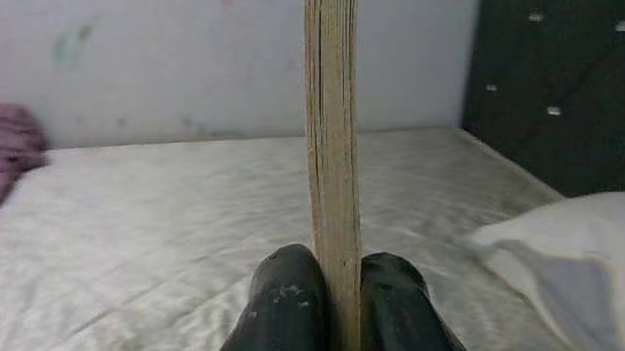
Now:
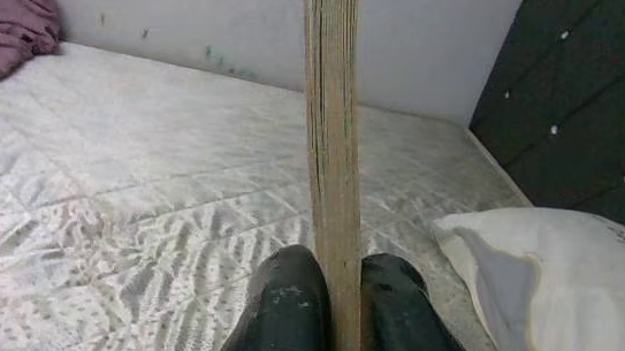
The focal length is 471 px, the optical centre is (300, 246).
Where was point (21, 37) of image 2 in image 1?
[5, 159]
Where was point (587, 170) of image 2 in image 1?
[604, 144]
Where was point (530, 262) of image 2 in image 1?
[594, 263]
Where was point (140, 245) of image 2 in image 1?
[186, 349]
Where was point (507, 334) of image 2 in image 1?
[594, 345]
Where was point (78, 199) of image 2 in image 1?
[109, 314]
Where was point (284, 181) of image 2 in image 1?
[303, 235]
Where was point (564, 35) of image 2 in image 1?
[534, 17]
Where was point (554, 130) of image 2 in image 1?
[553, 112]
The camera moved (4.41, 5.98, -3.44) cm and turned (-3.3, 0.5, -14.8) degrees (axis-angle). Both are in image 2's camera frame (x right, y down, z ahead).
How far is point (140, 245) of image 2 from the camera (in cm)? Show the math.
Match in image 1: (186, 349)
Lens distortion: small
Corrected for the turn = (186, 349) rotated by (3.3, -0.5, 14.8) degrees = (164, 289)
Disparity in y = 289 - 245 = 44 px
Pixels from centre = 289 - 246 = 43 px
Depth = (focal length * move down - pixels from centre * move ahead) / disparity = (471 * 5.98 - 43 * (-3.44)) / 44 = (2816.58 - (-147.92)) / 44 = 2964.5 / 44 = 67.4 cm
